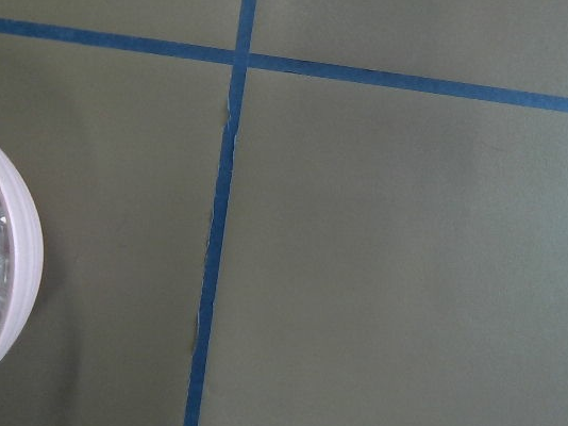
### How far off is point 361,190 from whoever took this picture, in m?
0.342 m

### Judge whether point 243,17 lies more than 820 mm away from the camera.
no

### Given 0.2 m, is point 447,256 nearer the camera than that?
no

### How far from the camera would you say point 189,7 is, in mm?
344 mm

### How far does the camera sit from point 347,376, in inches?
13.4 in

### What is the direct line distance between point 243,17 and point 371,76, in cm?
9.8 cm

